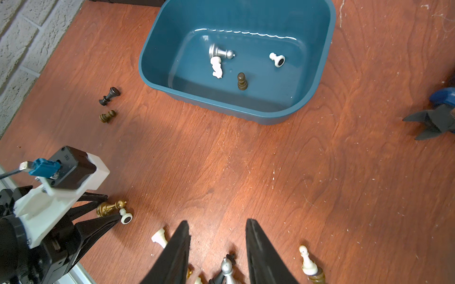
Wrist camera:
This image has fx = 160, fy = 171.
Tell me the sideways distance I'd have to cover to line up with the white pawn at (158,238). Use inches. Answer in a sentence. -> With respect to the gripper tips, the lateral displacement of the white pawn at (158,238) is 3.5 inches to the left.
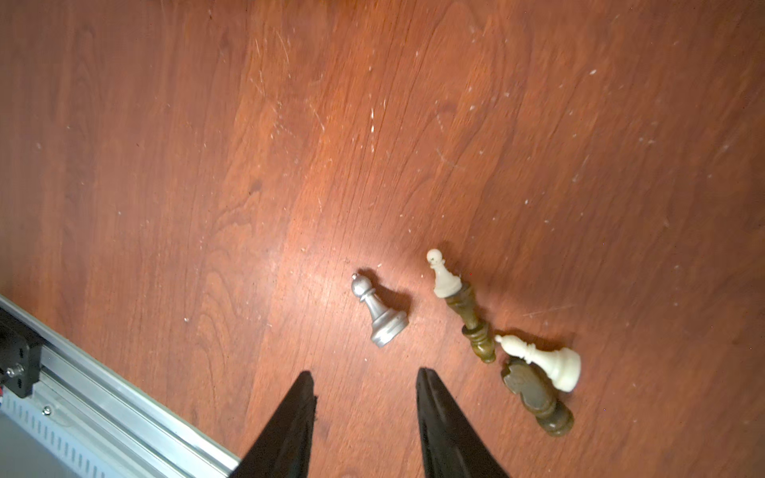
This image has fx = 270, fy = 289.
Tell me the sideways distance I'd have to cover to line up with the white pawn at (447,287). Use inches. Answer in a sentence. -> With respect to the gripper tips, the lateral displacement of the white pawn at (447,287) is 1.6 inches to the right.
